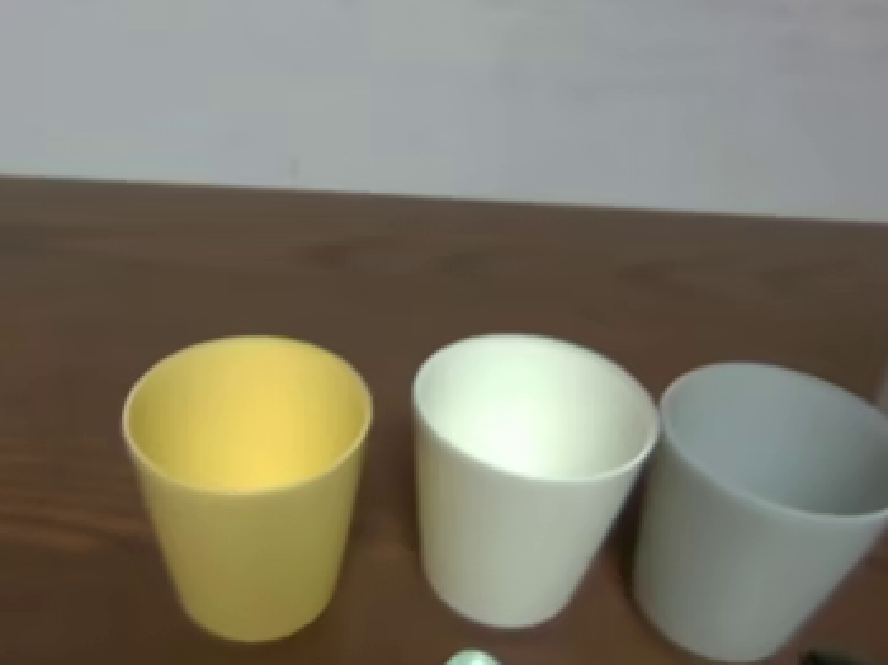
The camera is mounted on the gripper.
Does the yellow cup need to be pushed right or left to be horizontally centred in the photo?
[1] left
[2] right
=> [2]
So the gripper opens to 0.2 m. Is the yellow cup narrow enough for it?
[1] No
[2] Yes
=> [2]
